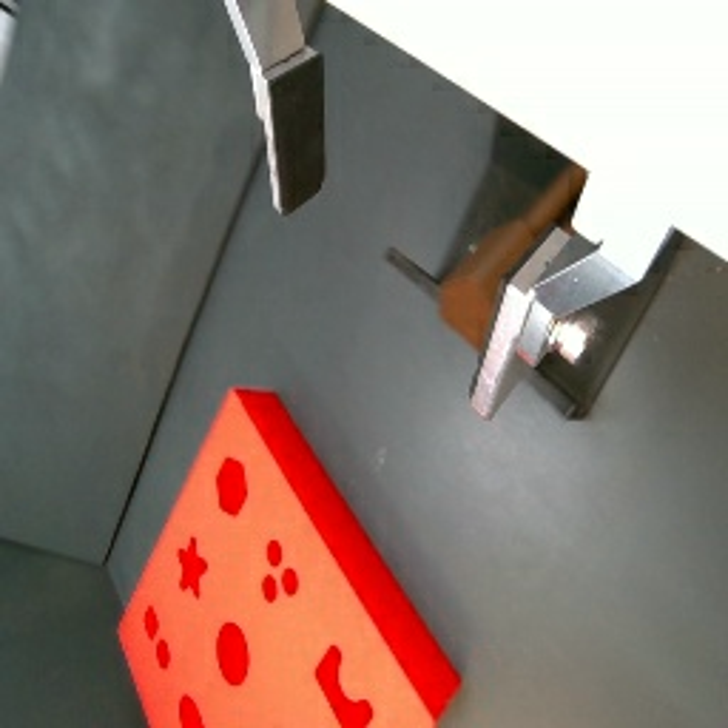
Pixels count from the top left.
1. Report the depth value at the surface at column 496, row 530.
The depth is 29.1 cm.
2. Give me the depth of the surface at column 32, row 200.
Somewhere near 39.9 cm.
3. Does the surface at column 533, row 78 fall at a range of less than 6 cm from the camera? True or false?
False.
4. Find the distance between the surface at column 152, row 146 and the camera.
The surface at column 152, row 146 sits about 40.2 cm away.
